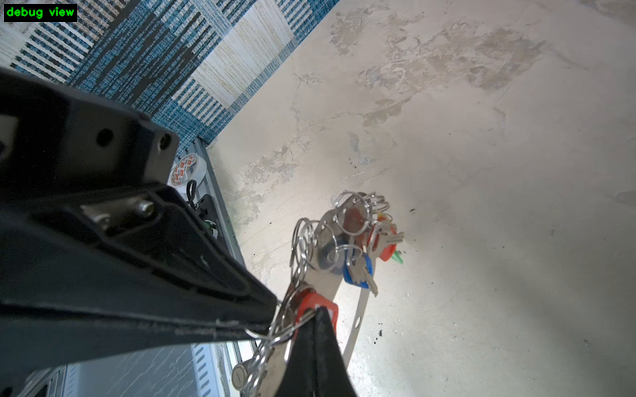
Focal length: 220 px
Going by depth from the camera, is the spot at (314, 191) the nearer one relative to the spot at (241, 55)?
yes
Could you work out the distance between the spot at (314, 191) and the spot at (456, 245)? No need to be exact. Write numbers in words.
twenty centimetres
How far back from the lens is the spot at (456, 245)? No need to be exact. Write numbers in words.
twenty-three centimetres
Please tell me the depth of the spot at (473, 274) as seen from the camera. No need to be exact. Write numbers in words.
twenty-two centimetres
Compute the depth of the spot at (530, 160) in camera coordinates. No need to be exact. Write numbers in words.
twenty-three centimetres
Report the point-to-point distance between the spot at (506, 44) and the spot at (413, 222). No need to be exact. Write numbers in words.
twenty-five centimetres
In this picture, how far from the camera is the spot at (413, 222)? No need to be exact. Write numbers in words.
twenty-six centimetres
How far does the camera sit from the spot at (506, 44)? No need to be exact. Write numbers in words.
twenty-nine centimetres
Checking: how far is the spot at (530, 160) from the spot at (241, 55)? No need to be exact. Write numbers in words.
fifty-nine centimetres
